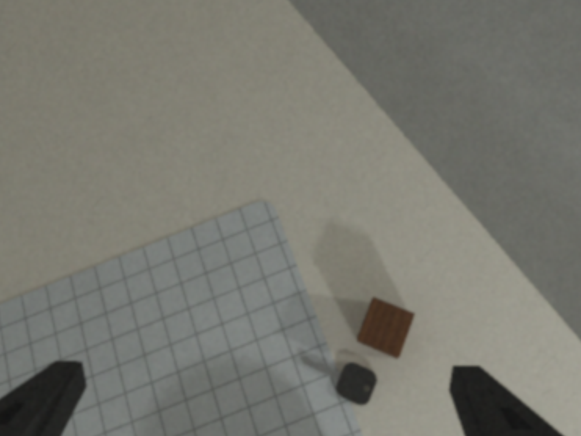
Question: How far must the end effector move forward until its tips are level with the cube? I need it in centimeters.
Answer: approx. 21.4 cm

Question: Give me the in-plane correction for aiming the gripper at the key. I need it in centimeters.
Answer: 3.8 cm right and 19.1 cm down

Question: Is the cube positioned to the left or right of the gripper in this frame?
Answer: right

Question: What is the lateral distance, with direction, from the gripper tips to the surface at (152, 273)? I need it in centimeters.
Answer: 10.9 cm left

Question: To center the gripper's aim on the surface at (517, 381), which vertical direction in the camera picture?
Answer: down

